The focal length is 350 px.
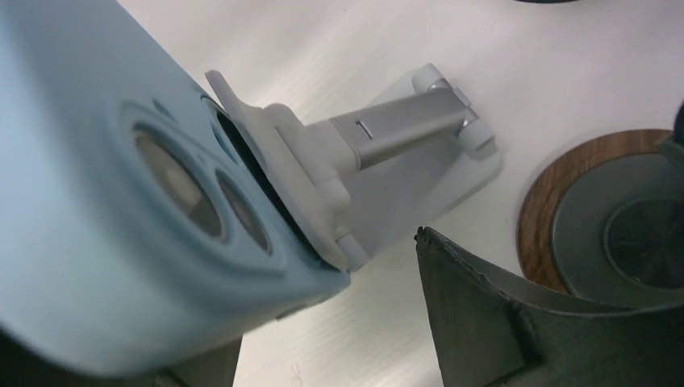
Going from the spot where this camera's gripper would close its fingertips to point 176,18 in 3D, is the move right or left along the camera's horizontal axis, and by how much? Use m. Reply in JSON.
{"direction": "left", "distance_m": 0.112}

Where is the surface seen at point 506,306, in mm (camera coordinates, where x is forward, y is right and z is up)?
(70, 33, -23)

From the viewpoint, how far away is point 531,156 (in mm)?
159

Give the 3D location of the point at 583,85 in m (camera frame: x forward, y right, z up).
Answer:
(0.156, 0.110, 0.049)

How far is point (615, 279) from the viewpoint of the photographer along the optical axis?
5.36 inches

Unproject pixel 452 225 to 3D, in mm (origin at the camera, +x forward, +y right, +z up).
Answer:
(167, 54, -15)

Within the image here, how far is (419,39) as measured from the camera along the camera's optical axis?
18.2 centimetres

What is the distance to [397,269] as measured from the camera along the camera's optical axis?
0.173 metres

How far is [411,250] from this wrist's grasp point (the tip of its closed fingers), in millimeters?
44

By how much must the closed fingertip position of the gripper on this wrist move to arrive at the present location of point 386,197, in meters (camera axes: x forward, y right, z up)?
(0.029, 0.025, 0.016)

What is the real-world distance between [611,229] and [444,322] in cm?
8.4

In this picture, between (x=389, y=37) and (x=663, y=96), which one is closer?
(x=663, y=96)

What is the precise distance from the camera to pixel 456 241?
0.165 m

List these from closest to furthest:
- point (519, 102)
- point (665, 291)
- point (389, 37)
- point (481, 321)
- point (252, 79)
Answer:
point (481, 321) < point (665, 291) < point (519, 102) < point (389, 37) < point (252, 79)

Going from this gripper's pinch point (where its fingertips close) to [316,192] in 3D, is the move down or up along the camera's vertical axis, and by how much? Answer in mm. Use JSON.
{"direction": "up", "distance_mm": 17}

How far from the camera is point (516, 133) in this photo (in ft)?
0.532

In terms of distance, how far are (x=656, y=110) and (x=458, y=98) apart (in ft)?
0.269

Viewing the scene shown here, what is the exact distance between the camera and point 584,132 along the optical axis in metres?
0.153

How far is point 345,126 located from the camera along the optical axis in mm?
117

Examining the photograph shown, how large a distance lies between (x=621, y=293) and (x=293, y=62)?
0.194 metres

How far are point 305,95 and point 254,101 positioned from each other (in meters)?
0.033

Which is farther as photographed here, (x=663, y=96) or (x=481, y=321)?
(x=663, y=96)

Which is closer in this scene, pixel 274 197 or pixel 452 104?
pixel 274 197

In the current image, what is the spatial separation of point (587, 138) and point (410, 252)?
0.094 metres

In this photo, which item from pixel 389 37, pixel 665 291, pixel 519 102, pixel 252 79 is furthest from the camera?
pixel 252 79

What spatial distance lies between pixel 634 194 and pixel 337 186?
122mm

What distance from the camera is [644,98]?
14.8 cm
